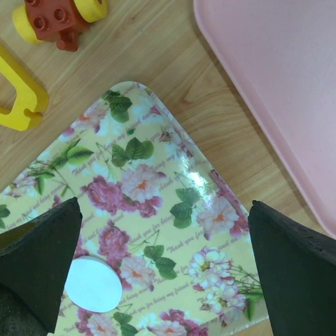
Laterally, the floral tray located at column 145, row 182 lies away from the gripper tips by 0.016 metres to the left.
The floral tray located at column 145, row 182 appears at a camera distance of 0.242 metres.
